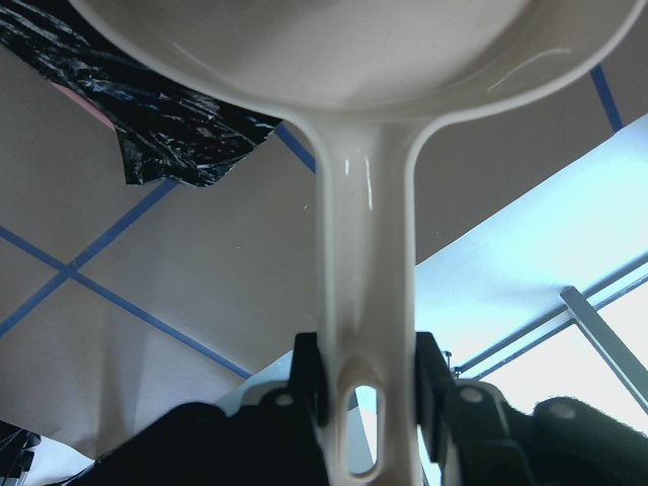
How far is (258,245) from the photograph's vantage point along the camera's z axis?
0.456 m

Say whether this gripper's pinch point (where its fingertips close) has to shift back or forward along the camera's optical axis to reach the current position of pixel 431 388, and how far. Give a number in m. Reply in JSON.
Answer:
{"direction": "back", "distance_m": 0.036}

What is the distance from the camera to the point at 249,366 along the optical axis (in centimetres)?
55.7

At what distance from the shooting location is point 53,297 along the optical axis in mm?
450

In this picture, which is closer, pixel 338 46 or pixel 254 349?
pixel 338 46

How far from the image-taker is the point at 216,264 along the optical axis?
46.1 cm

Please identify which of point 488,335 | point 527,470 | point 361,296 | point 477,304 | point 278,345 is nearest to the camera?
point 527,470

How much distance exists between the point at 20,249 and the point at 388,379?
15.66 inches

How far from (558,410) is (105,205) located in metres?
0.391

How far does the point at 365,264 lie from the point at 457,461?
72 mm

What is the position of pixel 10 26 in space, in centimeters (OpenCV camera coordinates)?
(-15.8, -10.6, 23.1)

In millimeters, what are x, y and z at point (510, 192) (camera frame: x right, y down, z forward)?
(179, -49, 474)

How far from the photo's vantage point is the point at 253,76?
0.639ft

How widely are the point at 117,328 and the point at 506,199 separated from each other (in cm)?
41.9

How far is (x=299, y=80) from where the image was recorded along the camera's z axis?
199 millimetres

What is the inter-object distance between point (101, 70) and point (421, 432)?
0.775 ft

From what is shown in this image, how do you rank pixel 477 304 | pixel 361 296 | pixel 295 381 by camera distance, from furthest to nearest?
pixel 477 304, pixel 361 296, pixel 295 381

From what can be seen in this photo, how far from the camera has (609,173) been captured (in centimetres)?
146.3

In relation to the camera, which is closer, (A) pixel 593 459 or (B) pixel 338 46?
(A) pixel 593 459

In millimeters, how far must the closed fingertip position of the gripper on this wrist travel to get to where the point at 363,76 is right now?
118

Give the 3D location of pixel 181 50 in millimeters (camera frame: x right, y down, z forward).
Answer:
(-59, -75, 184)

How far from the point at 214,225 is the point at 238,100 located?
11.23 inches

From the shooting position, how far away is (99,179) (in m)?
0.389

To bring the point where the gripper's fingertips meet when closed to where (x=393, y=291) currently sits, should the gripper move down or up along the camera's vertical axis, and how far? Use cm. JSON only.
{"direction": "up", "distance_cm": 2.3}

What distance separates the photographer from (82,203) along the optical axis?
1.307ft

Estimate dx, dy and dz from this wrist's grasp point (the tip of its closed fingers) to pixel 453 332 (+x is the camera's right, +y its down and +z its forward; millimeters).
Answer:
(452, 309, 1656)

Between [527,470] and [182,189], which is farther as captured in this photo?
[182,189]
